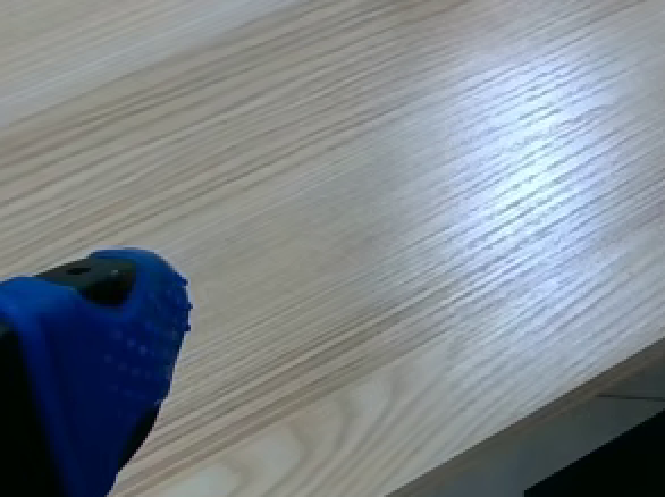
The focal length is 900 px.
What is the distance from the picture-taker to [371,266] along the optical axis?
0.982ft

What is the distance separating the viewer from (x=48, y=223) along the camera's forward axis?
13.09 inches

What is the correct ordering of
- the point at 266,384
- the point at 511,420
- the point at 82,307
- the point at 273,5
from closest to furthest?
the point at 82,307
the point at 511,420
the point at 266,384
the point at 273,5

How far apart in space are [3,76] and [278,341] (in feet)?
0.570

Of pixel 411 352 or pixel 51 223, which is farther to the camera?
pixel 51 223

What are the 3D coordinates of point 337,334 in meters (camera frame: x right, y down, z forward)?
(0.002, 0.028, 0.288)

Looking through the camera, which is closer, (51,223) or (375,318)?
(375,318)

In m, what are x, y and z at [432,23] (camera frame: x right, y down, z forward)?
(0.040, -0.089, 0.353)

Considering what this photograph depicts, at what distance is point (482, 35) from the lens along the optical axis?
34.5 centimetres

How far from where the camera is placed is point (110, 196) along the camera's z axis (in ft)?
1.096

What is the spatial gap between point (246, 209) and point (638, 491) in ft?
0.944

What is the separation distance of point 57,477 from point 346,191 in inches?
8.95

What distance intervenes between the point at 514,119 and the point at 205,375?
5.54 inches

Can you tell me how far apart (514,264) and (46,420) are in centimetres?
21.5

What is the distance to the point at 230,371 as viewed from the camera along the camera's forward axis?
288 millimetres

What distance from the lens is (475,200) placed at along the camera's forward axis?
1.001 ft

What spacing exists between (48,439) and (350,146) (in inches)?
9.54

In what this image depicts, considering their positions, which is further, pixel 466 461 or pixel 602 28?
pixel 602 28

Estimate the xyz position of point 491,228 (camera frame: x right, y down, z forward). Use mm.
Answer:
(54, -7, 298)

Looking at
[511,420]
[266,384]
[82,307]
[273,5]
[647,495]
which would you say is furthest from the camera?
[647,495]

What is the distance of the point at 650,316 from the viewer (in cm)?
27.1

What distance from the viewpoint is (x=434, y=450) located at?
26.2 centimetres

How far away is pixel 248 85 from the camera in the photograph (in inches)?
13.85
